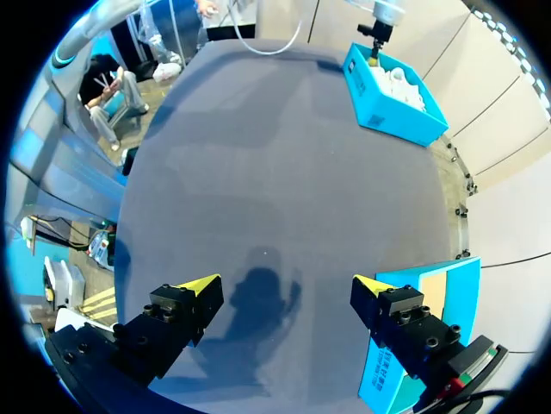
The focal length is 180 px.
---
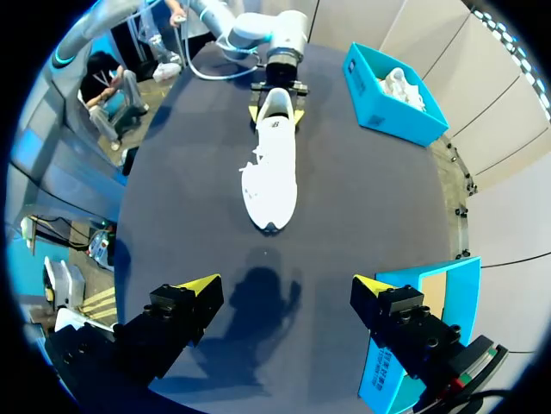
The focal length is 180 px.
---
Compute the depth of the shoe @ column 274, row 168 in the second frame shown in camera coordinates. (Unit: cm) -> 30.5 cm
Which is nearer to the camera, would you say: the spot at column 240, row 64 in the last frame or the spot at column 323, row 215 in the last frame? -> the spot at column 323, row 215 in the last frame
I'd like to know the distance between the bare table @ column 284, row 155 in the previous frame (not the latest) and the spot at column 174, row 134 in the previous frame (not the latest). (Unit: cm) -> 31.4 cm
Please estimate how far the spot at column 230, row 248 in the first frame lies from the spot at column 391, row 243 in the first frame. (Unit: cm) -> 36.7 cm
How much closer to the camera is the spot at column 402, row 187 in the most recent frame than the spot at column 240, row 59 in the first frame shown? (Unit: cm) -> 7.7 cm
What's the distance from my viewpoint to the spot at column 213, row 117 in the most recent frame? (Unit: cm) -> 41.7 cm
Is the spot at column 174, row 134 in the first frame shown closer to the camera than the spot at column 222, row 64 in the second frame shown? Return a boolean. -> true
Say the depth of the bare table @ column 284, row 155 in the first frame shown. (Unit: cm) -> 40.7 cm
